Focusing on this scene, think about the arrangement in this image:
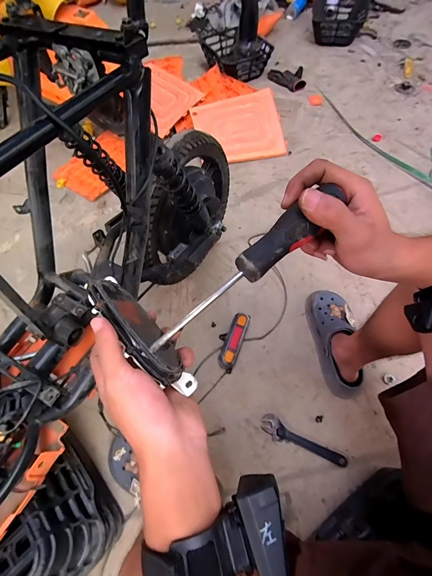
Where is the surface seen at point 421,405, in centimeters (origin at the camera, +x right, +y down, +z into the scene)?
(27.4, 15.6, 38.6)

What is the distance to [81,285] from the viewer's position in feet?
1.837

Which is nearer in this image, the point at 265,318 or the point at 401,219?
the point at 265,318

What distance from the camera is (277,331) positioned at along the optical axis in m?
0.785

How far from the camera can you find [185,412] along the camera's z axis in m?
0.243

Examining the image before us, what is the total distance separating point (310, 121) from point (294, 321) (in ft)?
3.108

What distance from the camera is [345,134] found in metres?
1.185

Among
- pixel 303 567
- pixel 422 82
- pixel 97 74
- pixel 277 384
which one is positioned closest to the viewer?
pixel 303 567

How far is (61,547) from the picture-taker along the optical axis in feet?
1.475

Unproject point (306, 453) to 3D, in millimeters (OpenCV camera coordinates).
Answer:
(200, 368, 644)

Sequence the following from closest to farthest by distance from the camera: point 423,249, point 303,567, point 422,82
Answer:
point 423,249 < point 303,567 < point 422,82

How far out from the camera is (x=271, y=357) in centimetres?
75.3

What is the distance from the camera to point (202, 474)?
22.0cm

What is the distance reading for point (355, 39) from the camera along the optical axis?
159.7 cm

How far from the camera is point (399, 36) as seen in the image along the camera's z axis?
5.458 feet

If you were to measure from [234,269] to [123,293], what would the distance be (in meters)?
0.630

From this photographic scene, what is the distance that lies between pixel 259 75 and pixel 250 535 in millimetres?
1756

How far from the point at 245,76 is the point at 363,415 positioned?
155.7 cm

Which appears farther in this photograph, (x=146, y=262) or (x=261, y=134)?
(x=261, y=134)

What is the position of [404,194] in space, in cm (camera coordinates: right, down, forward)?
(65.1, -32.3, 100.0)

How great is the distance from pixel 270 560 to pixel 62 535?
1.407 ft

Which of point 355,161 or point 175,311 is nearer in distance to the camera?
point 175,311

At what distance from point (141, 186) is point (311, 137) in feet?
3.522
